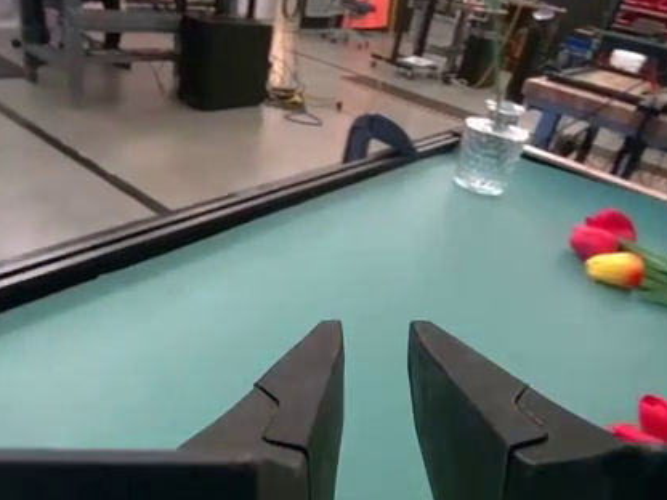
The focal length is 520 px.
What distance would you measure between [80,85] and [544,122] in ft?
9.225

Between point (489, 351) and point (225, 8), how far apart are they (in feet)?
13.339

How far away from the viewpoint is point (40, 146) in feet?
8.486

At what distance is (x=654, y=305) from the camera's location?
44.4 centimetres

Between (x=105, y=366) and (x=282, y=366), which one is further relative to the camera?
(x=105, y=366)

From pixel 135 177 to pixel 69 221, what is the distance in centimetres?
52.0

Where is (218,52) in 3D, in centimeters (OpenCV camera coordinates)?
(-75.4, -130.1, 342.8)

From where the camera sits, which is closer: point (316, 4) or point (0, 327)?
point (0, 327)

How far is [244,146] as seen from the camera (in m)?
3.097

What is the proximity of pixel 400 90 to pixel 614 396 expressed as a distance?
16.558 feet

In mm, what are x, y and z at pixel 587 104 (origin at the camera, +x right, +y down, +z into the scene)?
(770, -439, 1571)

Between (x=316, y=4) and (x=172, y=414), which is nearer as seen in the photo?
(x=172, y=414)

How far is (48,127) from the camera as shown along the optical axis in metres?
2.815

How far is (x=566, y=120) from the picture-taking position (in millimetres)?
1640

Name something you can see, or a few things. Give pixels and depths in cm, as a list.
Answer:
- black rail (138, 254): 36.8 cm

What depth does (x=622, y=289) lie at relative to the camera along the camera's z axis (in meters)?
0.459

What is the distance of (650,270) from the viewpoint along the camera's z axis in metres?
0.469

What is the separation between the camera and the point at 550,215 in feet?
1.901
